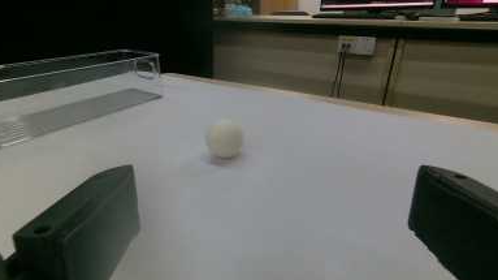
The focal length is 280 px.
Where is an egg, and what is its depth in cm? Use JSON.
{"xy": [224, 138], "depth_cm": 28.1}
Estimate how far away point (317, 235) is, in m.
0.202
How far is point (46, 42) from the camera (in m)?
0.833
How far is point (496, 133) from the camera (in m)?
0.344
